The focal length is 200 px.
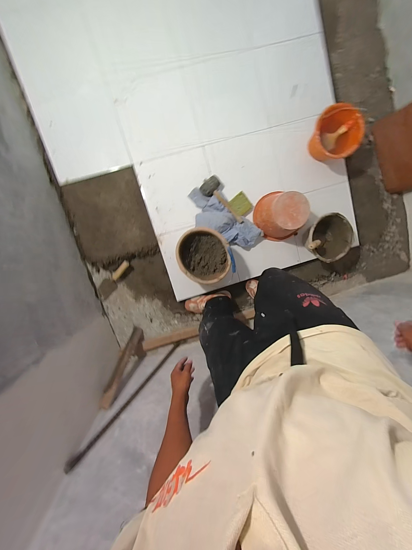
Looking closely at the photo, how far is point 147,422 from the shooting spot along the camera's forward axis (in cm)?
80.2

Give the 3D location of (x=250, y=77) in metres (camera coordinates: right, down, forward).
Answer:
(0.259, -1.152, 1.182)

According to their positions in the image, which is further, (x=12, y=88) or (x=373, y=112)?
(x=373, y=112)

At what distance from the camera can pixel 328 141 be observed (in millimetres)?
1116

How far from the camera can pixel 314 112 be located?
3.809 feet

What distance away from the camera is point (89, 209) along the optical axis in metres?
1.126

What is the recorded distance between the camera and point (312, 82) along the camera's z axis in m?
1.170

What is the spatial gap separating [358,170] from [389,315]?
981mm

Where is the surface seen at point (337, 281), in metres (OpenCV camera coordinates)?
(0.912, 0.042, 1.403)

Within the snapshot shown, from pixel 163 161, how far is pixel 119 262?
62.2cm

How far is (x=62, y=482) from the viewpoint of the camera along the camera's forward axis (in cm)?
62.7

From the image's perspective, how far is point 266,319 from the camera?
1.871 feet

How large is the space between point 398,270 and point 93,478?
6.581 ft

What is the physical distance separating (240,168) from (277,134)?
280 millimetres

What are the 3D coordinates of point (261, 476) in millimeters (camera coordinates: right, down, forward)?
(42, 153, 155)

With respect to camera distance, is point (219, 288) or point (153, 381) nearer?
point (153, 381)

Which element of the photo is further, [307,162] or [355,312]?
[307,162]

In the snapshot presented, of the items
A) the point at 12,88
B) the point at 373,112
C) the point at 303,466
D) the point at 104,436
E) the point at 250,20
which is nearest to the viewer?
the point at 303,466

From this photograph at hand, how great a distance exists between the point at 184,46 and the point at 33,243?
1263mm

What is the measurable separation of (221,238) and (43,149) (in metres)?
1.080

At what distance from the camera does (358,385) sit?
11.84 inches

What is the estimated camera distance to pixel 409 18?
3.686 feet

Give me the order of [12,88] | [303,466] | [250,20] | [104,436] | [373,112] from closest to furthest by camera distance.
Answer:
1. [303,466]
2. [104,436]
3. [12,88]
4. [250,20]
5. [373,112]
